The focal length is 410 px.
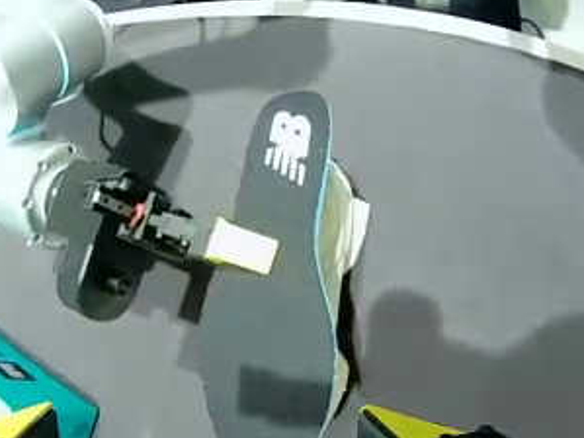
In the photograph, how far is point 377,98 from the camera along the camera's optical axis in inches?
19.33

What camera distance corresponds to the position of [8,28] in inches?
11.14

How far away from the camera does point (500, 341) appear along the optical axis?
0.365 meters

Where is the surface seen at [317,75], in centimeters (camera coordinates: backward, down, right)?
(-52.6, -19.0, 3.8)

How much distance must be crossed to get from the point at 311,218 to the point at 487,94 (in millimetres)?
349

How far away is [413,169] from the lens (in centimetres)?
45.0

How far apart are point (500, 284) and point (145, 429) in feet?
1.393

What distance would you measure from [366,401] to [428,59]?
1.371 ft

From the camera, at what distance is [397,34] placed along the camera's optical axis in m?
0.522

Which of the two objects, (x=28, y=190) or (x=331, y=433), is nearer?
(x=28, y=190)

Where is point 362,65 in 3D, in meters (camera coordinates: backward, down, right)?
(-0.515, -0.202, 0.097)

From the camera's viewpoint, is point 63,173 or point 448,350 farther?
point 448,350

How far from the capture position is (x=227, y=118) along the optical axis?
536 mm

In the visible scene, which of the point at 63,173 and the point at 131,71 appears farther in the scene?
the point at 131,71

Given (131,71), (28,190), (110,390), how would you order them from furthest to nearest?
(131,71) → (110,390) → (28,190)

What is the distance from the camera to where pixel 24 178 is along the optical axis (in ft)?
0.948

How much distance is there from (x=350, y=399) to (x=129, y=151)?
0.441 meters

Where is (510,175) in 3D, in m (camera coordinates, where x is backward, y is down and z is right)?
(-0.420, -0.054, 0.248)

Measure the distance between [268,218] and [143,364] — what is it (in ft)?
0.964

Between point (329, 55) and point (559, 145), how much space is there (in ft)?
1.047

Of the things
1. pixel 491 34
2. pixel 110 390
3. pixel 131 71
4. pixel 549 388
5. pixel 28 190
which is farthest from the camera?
pixel 131 71

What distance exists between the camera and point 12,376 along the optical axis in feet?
1.281

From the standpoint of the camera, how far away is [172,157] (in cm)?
53.5
